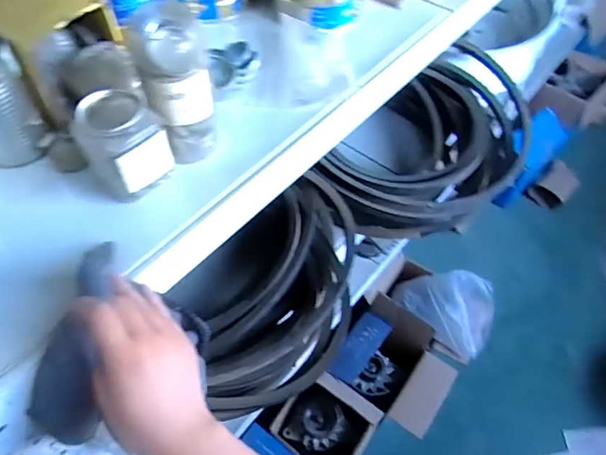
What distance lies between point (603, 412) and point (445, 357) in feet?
1.700

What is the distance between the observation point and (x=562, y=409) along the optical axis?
1.346 metres

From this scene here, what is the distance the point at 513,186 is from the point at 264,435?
1.205 meters

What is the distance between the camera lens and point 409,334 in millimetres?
1277

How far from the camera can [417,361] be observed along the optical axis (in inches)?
49.64

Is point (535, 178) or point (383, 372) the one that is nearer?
point (383, 372)

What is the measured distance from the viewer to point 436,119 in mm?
898

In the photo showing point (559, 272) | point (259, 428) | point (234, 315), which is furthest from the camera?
point (559, 272)

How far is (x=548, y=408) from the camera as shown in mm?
1356

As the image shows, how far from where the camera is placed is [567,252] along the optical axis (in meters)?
1.577

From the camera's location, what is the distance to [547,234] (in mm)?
1614

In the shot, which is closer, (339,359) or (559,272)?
(339,359)

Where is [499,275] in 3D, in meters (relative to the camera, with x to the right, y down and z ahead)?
(0.703, 0.170, 1.604)

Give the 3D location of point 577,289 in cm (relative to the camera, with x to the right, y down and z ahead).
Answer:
(91.7, 20.7, 150.8)

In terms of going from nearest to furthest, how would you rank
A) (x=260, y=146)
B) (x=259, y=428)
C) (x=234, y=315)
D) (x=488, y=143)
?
(x=260, y=146) < (x=234, y=315) < (x=488, y=143) < (x=259, y=428)

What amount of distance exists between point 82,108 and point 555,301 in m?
1.574

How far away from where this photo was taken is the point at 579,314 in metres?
1.455

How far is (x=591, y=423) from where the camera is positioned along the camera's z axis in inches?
52.00

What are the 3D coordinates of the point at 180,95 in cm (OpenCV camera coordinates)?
(-10.8, -11.6, 39.2)

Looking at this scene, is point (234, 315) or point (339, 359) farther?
point (339, 359)

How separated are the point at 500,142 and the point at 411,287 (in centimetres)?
60.5

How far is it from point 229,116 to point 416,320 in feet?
3.109

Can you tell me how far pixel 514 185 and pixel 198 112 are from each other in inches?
58.77
